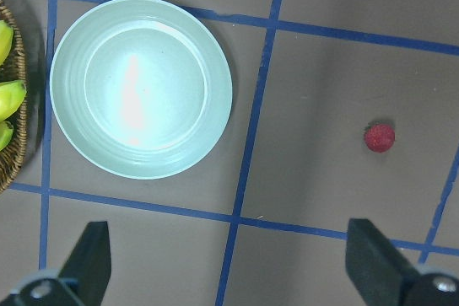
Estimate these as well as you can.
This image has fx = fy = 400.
Seen from the wrist camera, the plate seen at (140,79) is offset from the fingertips by 3.3 in to the left.
The forward offset of the plate seen at (140,79) from the gripper's fingertips along the approach axis is 11.5 in.
